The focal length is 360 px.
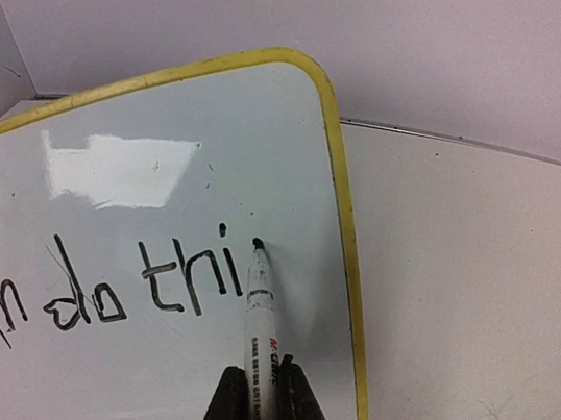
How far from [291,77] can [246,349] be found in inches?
3.46

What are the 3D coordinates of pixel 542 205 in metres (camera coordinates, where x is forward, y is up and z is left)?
(0.321, 0.003, -0.285)

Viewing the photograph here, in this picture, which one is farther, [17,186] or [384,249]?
[384,249]

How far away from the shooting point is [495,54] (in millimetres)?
340

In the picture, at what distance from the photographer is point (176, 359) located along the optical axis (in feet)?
0.462

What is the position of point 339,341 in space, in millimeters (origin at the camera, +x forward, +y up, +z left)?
(142, -55, -25)

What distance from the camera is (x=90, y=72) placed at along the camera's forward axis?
1.910 ft

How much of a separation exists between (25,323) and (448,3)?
455mm

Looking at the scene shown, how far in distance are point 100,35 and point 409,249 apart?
574 millimetres

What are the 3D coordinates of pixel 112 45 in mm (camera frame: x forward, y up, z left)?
(519, 279, 282)

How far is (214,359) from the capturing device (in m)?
0.143

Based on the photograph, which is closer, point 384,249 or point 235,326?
point 235,326

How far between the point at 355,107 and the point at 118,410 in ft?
1.433

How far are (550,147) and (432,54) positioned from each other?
20.8 cm

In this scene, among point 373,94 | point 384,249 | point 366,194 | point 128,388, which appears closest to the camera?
point 128,388

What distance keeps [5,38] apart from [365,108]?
2.470ft

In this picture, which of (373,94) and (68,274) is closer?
(68,274)

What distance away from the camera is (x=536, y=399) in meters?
0.195

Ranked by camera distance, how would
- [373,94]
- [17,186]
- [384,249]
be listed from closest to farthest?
[17,186] → [384,249] → [373,94]

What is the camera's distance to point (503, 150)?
392 mm

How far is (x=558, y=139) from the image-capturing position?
0.373m

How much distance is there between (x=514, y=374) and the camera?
212 mm

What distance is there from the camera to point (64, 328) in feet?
0.436
